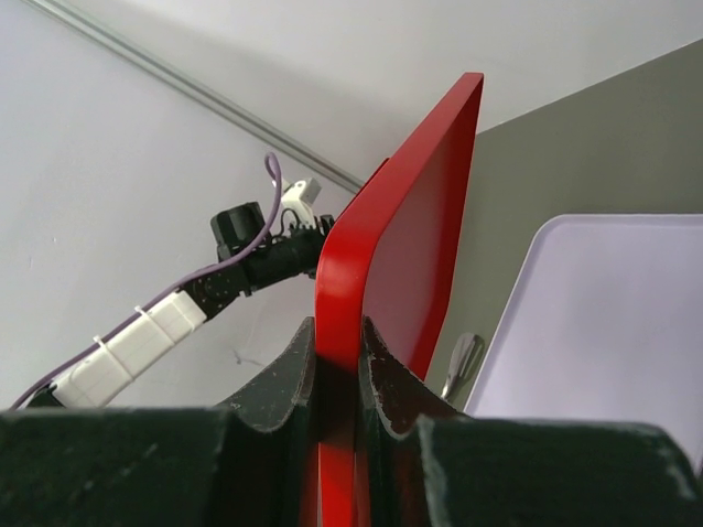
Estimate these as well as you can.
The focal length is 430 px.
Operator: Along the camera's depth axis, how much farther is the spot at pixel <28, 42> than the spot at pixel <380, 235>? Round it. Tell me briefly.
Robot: The spot at pixel <28, 42> is 25 in farther back.
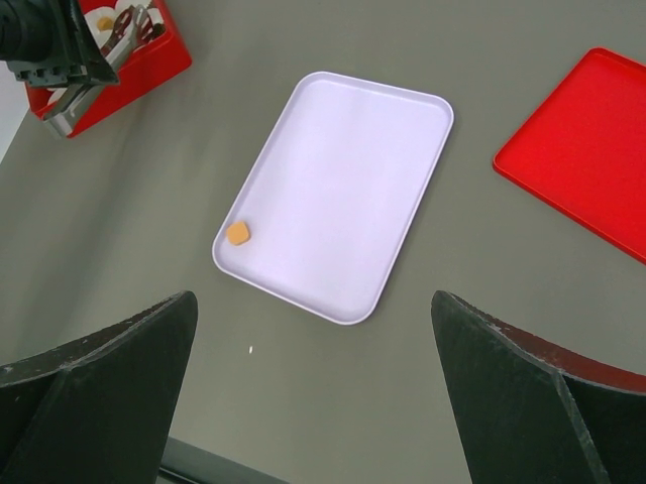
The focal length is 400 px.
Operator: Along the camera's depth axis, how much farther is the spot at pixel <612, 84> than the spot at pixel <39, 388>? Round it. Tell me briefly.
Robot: The spot at pixel <612, 84> is 15 in farther back.
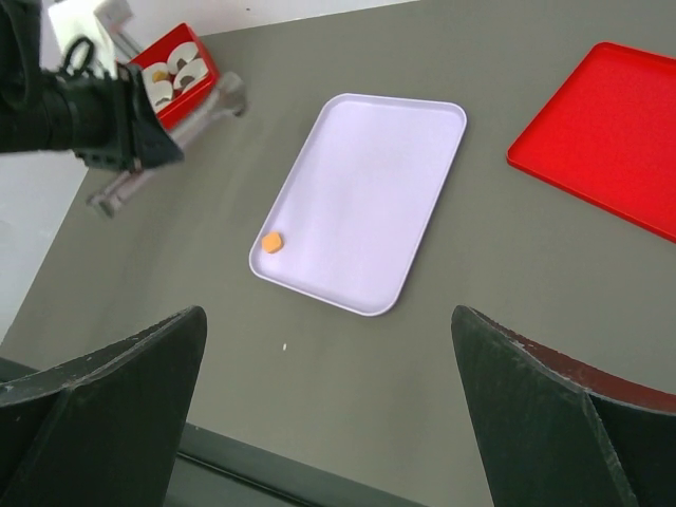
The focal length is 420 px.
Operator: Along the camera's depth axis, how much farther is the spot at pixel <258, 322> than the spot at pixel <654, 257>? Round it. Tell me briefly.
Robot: The spot at pixel <258, 322> is 5 in farther back.
